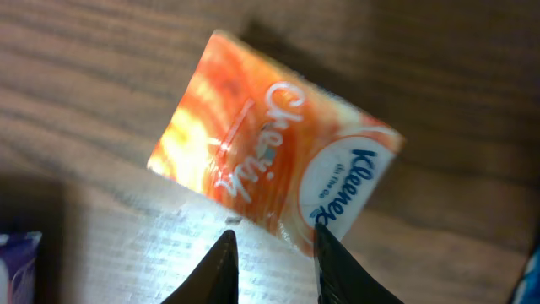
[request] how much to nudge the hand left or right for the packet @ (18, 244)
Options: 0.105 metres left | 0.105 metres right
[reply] 0.105 metres left
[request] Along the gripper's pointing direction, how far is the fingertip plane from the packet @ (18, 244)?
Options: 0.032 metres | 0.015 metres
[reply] 0.015 metres
